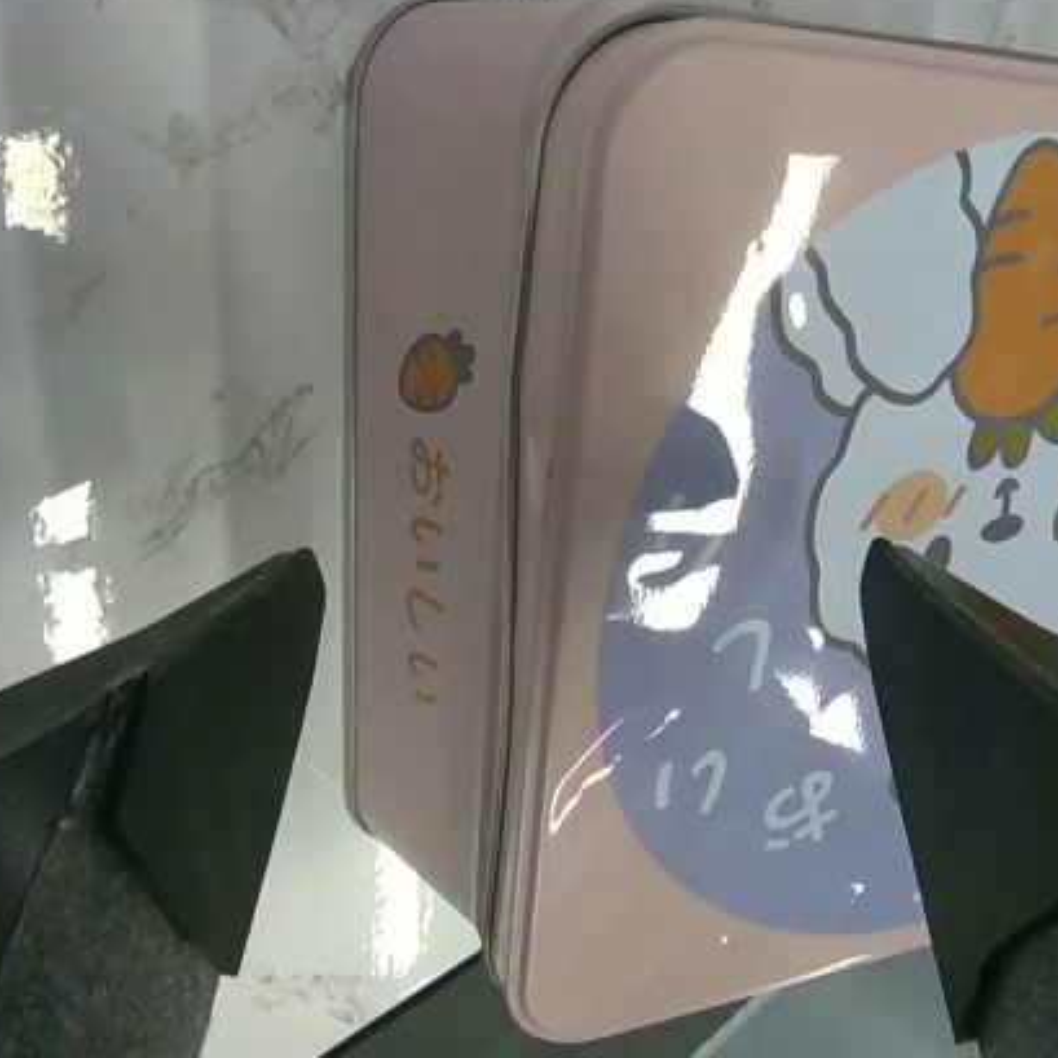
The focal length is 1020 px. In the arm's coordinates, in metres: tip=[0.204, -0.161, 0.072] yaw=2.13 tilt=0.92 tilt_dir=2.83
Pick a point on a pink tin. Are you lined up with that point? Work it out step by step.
Pink tin: at (728, 301)
Spot straight below the gripper: (585, 567)
Error right in the image ≈ 0.015 m
Error up in the image ≈ 0.039 m
Image right, in the arm's axes = (cos(yaw), sin(yaw)) = (cos(2.13), sin(2.13)) = (-0.531, 0.848)
Image up, in the arm's axes = (-sin(yaw), cos(yaw)) = (-0.848, -0.531)
Move = error right · image right + error up · image up = 0.015 · (-0.531, 0.848) + 0.039 · (-0.848, -0.531) = (-0.041, -0.008) m
Target = tip + move = (0.204, -0.161) + (-0.041, -0.008) = (0.163, -0.169) m
Distance to move = √((-0.041)² + (-0.008)²) = 0.042 m
Lined up (within 0.02 m)? 0.042 ≥ 0.02, so no
